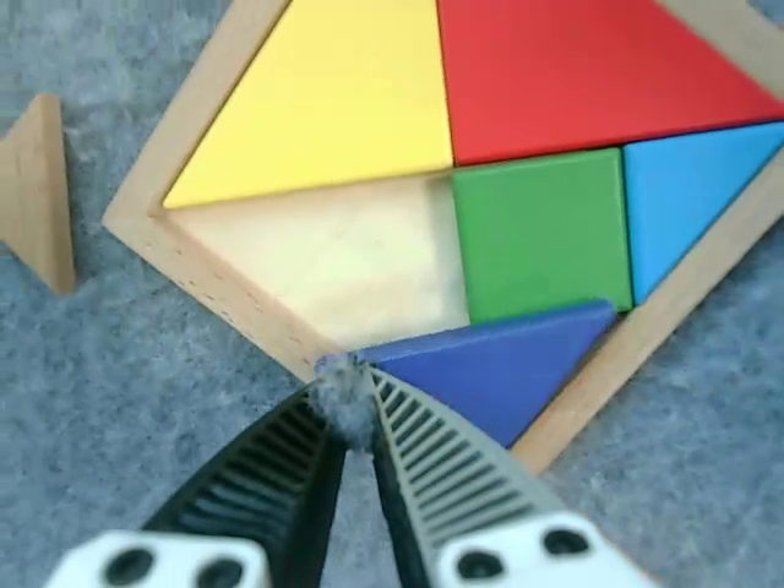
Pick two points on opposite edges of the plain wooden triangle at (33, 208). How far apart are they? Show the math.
Actual size ≈ 4.1 cm
Edge pixels: (25, 113), (39, 278)
Size in the image = √((39 - 25)² + (278 - 113)²) = 166 px
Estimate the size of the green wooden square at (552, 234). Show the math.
Actual size ≈ 3.5 cm
Edge pixels: (461, 242), (625, 228)
Size in the image = √((625 - 461)² + (242 - 228)²) = 165 px
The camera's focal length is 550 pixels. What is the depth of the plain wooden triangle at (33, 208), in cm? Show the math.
Distance = focal length × actual size / size in the image = 550 × 4.1 / 166 = 13.6 cm
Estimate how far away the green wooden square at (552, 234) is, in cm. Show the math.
Distance = focal length × actual size / size in the image = 550 × 3.5 / 165 = 11.7 cm
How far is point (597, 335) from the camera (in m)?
0.12
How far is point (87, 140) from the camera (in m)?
0.14
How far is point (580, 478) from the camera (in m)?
0.14
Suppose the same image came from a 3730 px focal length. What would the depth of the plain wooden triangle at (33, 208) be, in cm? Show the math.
Distance = focal length × actual size / size in the image = 3730 × 4.1 / 166 = 92.1 cm
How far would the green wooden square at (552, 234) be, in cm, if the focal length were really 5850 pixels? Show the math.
Distance = focal length × actual size / size in the image = 5850 × 3.5 / 165 = 124.1 cm
